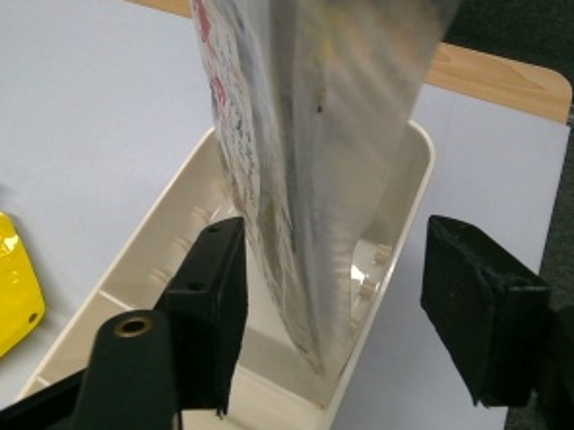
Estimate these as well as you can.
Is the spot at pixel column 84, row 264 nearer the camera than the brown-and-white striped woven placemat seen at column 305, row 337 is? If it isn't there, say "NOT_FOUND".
NOT_FOUND

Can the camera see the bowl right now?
no

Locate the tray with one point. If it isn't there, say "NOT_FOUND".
column 142, row 277

